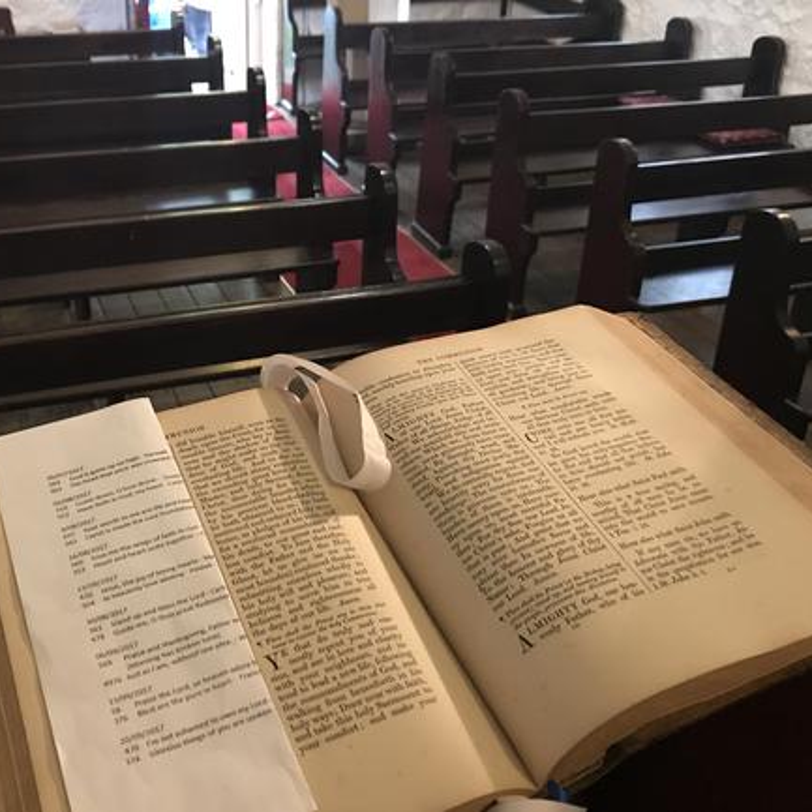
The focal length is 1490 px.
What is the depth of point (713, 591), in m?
2.712
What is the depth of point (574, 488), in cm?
284.7
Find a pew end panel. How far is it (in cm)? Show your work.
Pixel: (762, 317)
Edges: (762, 409), (764, 210)
Size in the image = √((764 − 762)² + (409 − 210)²) = 199 px
Physical size ≈ 65.1 cm
Distance = focal length × physical size ÷ size in the image = 1490 × 65.1 ÷ 199 = 487.4 cm
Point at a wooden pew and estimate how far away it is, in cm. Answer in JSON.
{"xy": [53, 263], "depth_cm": 479.9}
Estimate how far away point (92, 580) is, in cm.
276.4
